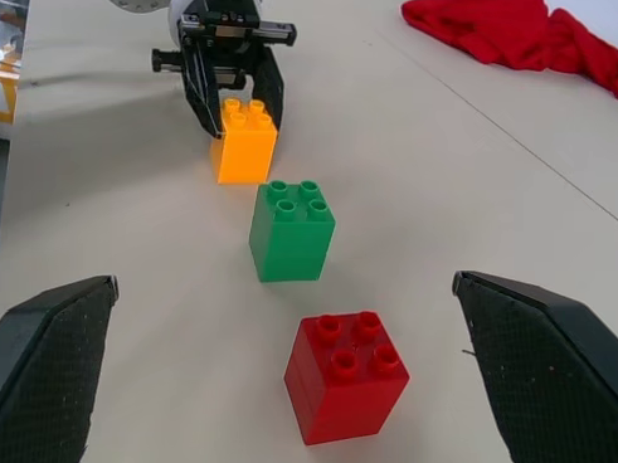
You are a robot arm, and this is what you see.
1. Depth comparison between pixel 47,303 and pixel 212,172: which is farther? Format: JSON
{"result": "pixel 212,172"}
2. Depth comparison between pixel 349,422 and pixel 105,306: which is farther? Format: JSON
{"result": "pixel 349,422"}
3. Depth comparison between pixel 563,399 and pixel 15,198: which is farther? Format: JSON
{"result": "pixel 15,198"}
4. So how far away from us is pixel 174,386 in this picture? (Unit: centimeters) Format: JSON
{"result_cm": 19.7}
